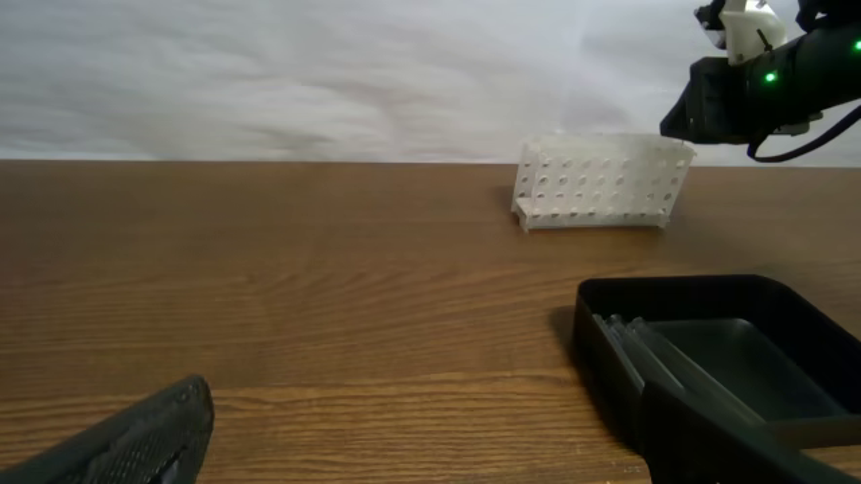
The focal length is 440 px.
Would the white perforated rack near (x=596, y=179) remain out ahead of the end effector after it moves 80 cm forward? Nope.
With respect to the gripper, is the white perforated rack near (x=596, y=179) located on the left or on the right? The white perforated rack near (x=596, y=179)? right.
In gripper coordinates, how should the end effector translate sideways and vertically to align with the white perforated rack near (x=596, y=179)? The gripper should go 17.2 cm right and 6.8 cm down.
